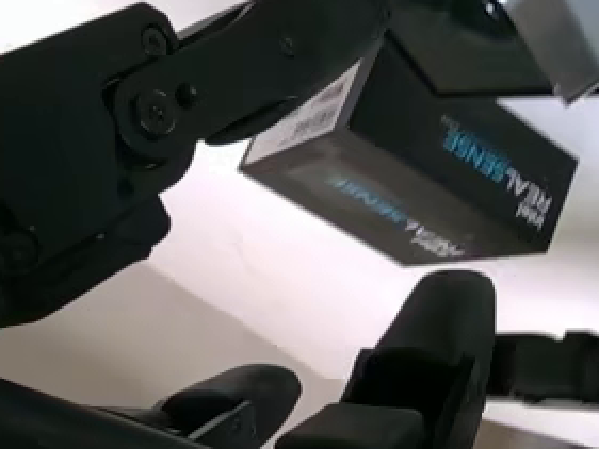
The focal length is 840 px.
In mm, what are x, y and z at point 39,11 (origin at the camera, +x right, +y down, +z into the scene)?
(-120, -98, 387)

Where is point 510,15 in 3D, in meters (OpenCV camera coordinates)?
(0.038, -0.038, 0.157)

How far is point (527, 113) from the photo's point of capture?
297mm

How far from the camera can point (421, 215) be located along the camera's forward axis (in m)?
0.316

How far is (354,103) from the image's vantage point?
274 millimetres

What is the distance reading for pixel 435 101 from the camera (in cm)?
28.5

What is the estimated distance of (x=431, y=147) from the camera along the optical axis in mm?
285

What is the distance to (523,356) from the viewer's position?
29.8 cm

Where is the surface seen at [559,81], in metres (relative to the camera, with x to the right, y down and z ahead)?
(0.051, -0.028, 0.170)

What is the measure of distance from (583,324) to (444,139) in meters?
0.245

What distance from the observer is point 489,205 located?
0.971ft

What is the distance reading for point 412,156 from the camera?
11.09 inches

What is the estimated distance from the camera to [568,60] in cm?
16.5
